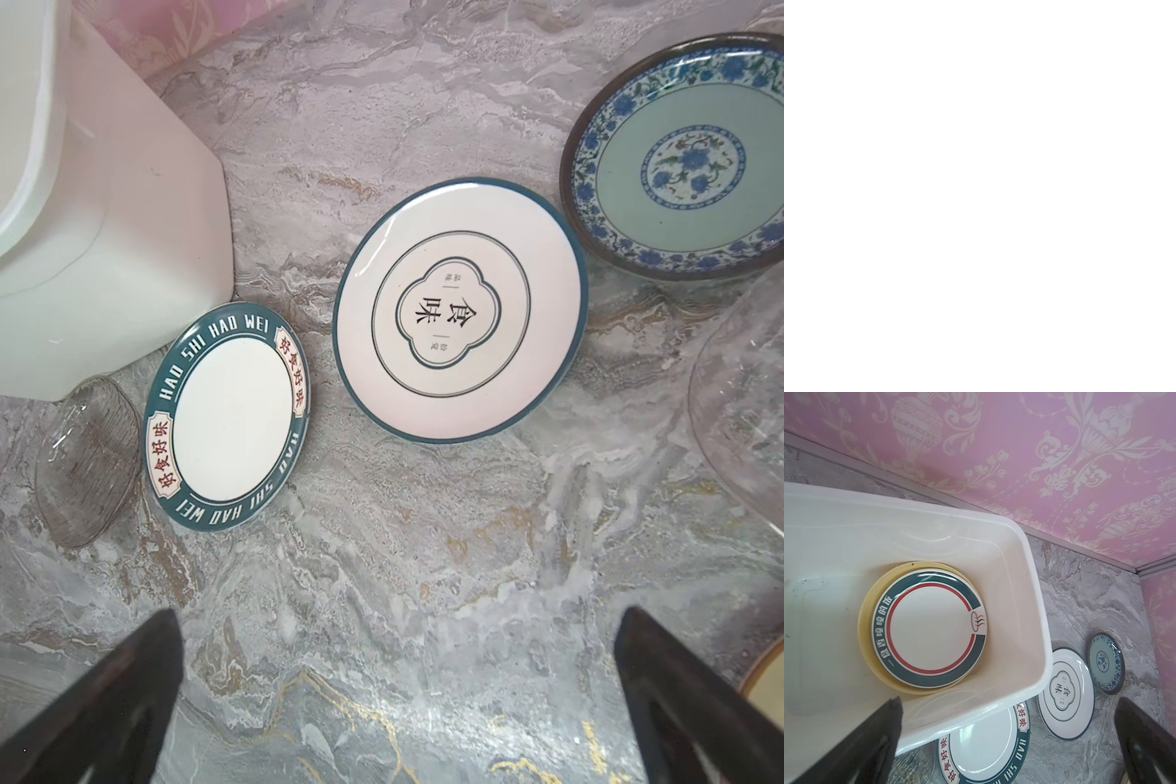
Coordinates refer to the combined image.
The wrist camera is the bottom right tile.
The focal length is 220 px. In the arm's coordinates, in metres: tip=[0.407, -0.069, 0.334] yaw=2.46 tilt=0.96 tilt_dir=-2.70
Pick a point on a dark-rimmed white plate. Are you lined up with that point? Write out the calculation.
Dark-rimmed white plate: pixel (928, 629)
Going straight down, the gripper lands at: (903, 686)
Offset right in the picture ~ 0.027 m
Offset up in the picture ~ 0.079 m
Picture right, in the arm's axes = (cos(yaw), sin(yaw)) = (cos(2.46), sin(2.46)) = (-0.777, 0.630)
Picture up, in the arm's axes = (-sin(yaw), cos(yaw)) = (-0.630, -0.777)
Move = offset right * picture right + offset up * picture up = 0.027 * (-0.777, 0.630) + 0.079 * (-0.630, -0.777) = (-0.071, -0.044) m
Goal = tip + move = (0.407, -0.069) + (-0.071, -0.044) = (0.336, -0.113) m
Distance to move = sqrt((-0.071)**2 + (-0.044)**2) = 0.084 m
Lined up (within 0.02 m)? 0.084 >= 0.02, so no
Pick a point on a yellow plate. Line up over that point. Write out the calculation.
Yellow plate: pixel (864, 622)
Going straight down, the gripper lands at: (903, 686)
Offset right in the picture ~ -0.062 m
Offset up in the picture ~ 0.078 m
Picture right, in the arm's axes = (cos(yaw), sin(yaw)) = (cos(2.46), sin(2.46)) = (-0.777, 0.630)
Picture up, in the arm's axes = (-sin(yaw), cos(yaw)) = (-0.630, -0.777)
Move = offset right * picture right + offset up * picture up = -0.062 * (-0.777, 0.630) + 0.078 * (-0.630, -0.777) = (-0.001, -0.100) m
Goal = tip + move = (0.407, -0.069) + (-0.001, -0.100) = (0.406, -0.169) m
Distance to move = sqrt((-0.001)**2 + (-0.100)**2) = 0.100 m
Lined up to begin with (within 0.02 m)? 0.100 >= 0.02, so no
